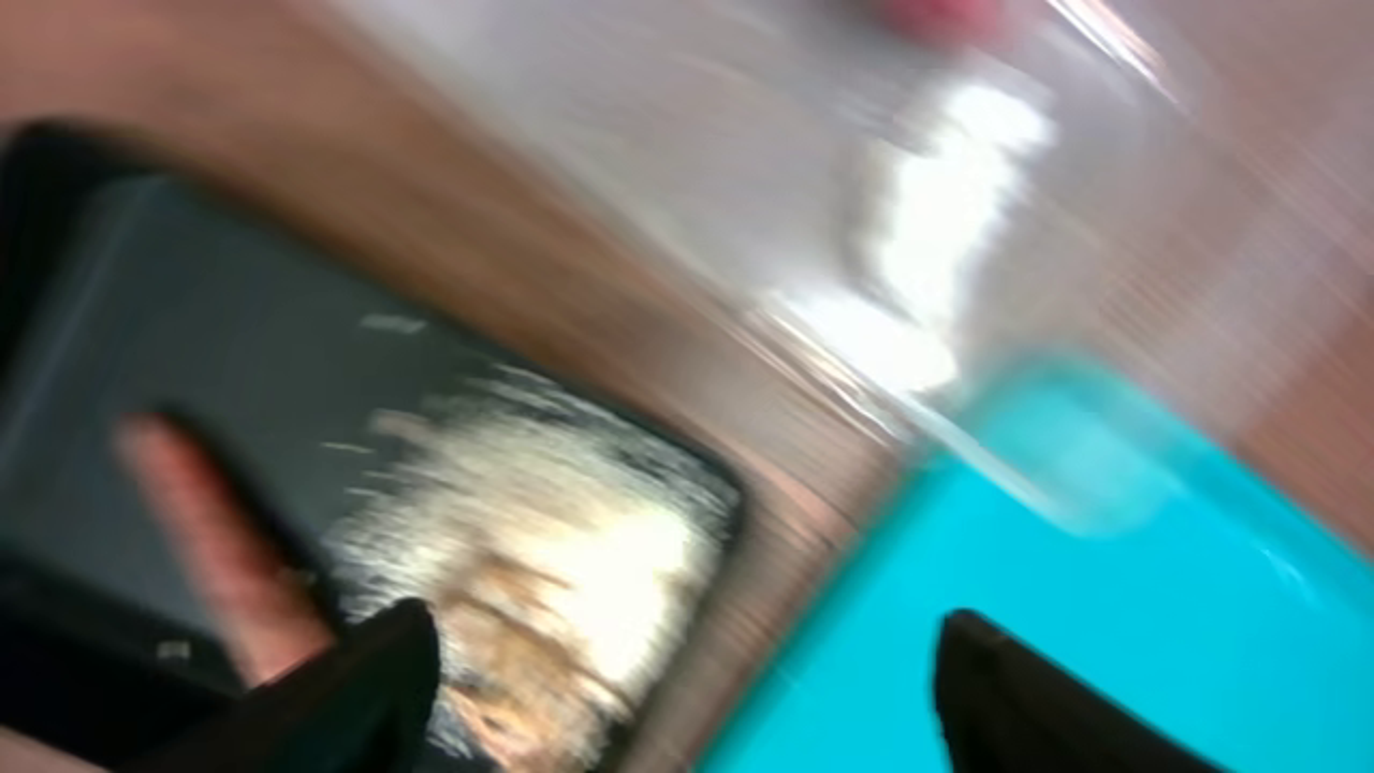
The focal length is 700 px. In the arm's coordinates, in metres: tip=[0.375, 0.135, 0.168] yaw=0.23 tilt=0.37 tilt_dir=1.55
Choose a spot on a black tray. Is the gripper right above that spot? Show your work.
Black tray: at (179, 312)
Where the gripper would land: (643, 434)
Gap right in the image ≈ -0.167 m
Gap up in the image ≈ 0.045 m
Image right, in the arm's axes = (cos(yaw), sin(yaw)) = (cos(0.23), sin(0.23)) = (0.974, 0.228)
Image up, in the arm's axes = (-sin(yaw), cos(yaw)) = (-0.228, 0.974)
Move = gap right · image right + gap up · image up = -0.167 · (0.974, 0.228) + 0.045 · (-0.228, 0.974) = (-0.173, 0.006) m
New position = tip + move = (0.375, 0.135) + (-0.173, 0.006) = (0.202, 0.141) m
Distance to move = √((-0.173)² + 0.006²) = 0.173 m
Lined up (within 0.02 m)? 0.173 ≥ 0.02, so no
